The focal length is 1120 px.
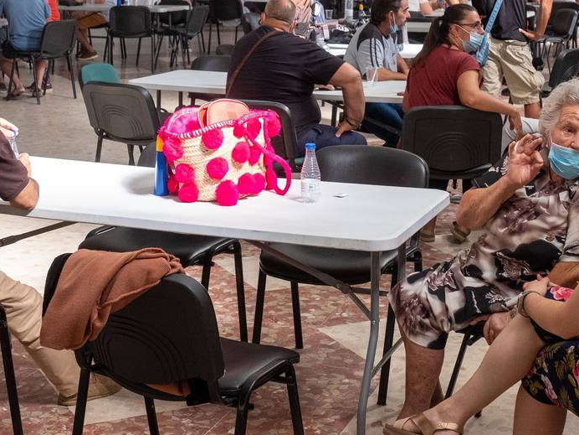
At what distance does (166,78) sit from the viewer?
6302mm

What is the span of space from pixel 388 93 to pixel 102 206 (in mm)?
2744

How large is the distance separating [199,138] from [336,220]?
1.65 feet

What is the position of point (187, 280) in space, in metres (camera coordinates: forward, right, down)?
(2.42, -0.22, 0.13)

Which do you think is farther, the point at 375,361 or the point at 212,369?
the point at 375,361

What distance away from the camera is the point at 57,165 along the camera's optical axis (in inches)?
158

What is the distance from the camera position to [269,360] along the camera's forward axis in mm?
2714

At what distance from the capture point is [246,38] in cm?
523

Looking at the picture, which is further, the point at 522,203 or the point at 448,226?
the point at 448,226

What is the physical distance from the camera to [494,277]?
3.05m

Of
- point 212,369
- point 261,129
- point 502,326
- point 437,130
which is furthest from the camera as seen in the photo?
point 437,130

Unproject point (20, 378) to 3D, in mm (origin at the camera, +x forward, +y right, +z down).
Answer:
(3863, -913, 545)

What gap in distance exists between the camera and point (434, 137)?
5.00m

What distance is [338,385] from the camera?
12.3 feet

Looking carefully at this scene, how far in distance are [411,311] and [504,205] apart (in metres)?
0.39

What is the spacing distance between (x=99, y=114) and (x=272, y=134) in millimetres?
2372

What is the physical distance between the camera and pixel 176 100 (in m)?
9.95

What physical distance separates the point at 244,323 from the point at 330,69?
4.85 ft

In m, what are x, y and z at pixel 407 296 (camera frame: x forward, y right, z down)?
(3.15, 0.33, 0.22)

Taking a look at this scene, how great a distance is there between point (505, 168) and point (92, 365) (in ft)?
4.02

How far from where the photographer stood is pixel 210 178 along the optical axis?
340cm

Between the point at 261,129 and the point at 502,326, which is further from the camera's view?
the point at 261,129

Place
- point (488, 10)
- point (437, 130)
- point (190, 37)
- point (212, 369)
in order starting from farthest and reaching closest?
point (190, 37)
point (488, 10)
point (437, 130)
point (212, 369)
